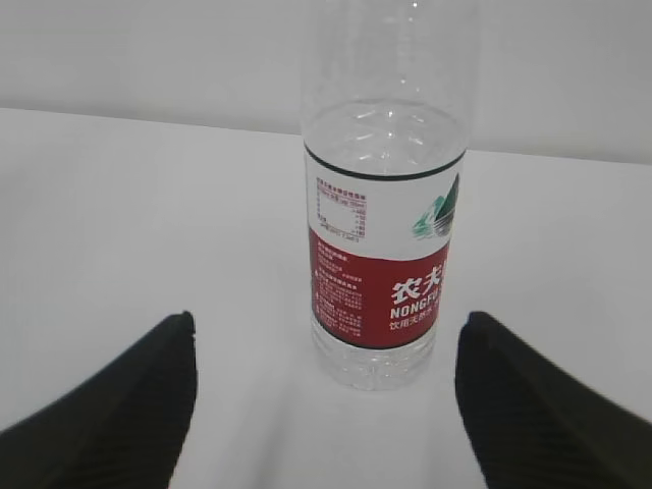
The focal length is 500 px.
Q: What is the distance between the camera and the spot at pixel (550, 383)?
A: The depth is 8.2 cm.
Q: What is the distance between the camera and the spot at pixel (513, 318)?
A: The depth is 28.3 cm.
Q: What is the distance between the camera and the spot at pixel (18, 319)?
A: The depth is 28.6 cm.
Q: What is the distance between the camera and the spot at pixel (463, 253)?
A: The depth is 33.0 cm.
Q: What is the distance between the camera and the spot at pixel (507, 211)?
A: The depth is 36.5 cm.
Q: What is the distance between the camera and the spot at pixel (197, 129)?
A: The depth is 47.0 cm.
